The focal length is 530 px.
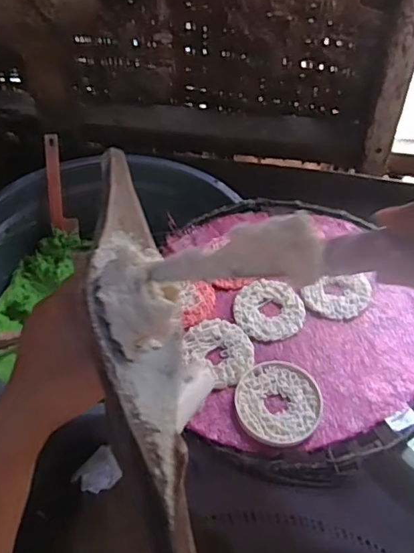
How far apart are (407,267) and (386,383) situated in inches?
13.24

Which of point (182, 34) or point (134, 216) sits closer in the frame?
point (134, 216)

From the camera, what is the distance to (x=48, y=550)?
606 millimetres

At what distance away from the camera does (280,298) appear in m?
0.626

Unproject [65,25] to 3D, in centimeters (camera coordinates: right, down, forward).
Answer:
(-18.7, -33.1, 68.5)

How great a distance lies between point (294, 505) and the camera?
2.136ft

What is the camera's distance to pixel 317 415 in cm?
53.4

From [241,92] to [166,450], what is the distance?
2.521 feet

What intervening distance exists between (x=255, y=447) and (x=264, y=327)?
13.7 centimetres

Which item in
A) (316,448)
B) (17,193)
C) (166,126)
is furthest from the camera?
(166,126)

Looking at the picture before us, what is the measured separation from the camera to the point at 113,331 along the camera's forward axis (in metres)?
0.290

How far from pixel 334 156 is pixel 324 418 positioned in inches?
22.09

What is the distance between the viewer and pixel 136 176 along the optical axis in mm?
779

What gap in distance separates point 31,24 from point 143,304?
21.51 inches

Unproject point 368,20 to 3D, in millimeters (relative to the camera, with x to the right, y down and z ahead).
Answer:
(236, -375, 784)

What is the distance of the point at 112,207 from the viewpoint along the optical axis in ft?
1.159

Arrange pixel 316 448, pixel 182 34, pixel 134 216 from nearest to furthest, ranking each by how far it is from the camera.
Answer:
pixel 134 216
pixel 316 448
pixel 182 34

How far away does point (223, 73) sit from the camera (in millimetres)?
901

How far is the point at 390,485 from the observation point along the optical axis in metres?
0.660

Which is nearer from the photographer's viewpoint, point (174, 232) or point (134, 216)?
point (134, 216)

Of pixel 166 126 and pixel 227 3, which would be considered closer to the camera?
pixel 227 3

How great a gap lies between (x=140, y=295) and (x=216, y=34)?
695 millimetres

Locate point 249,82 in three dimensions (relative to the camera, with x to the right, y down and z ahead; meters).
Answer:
(0.071, -0.331, 0.907)
